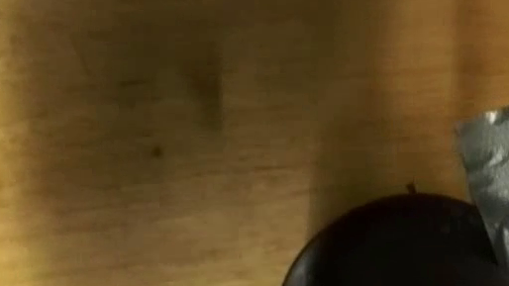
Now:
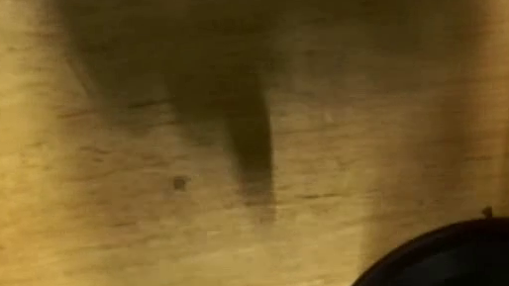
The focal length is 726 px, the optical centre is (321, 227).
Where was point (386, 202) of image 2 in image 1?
[326, 175]
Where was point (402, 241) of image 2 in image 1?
[342, 212]
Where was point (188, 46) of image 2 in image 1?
[168, 36]
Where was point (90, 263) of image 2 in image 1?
[79, 223]
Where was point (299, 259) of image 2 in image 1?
[255, 225]
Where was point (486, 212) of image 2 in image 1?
[410, 187]
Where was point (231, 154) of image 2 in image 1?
[199, 129]
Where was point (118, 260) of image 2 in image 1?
[102, 221]
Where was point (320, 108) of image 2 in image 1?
[271, 91]
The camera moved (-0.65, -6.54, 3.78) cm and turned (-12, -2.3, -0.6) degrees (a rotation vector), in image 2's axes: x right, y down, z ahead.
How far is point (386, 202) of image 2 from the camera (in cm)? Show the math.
Match in image 1: (326, 175)
Lens distortion: small
Without the rotation = (326, 175) rotated by (12, 2.3, 0.6) degrees = (357, 18)
Disparity in y = 18 - 202 = -184 px
Pixels from centre = 18 - 227 = -209 px
Depth = (focal length * move down - pixels from centre * move ahead) / disparity = (726 * (-6.54) - (-209) * 3.78) / (-184) = (-4748.04 - (-790.02)) / (-184) = -3958.02 / (-184) = 21.5 cm
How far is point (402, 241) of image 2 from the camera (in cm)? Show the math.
Match in image 1: (342, 212)
Lens distortion: small
Without the rotation = (342, 212) rotated by (12, 2.3, 0.6) degrees = (373, 57)
Disparity in y = 57 - 241 = -184 px
Pixels from centre = 57 - 227 = -170 px
Depth = (focal length * move down - pixels from centre * move ahead) / disparity = (726 * (-6.54) - (-170) * 3.78) / (-184) = (-4748.04 - (-642.6)) / (-184) = -4105.44 / (-184) = 22.3 cm
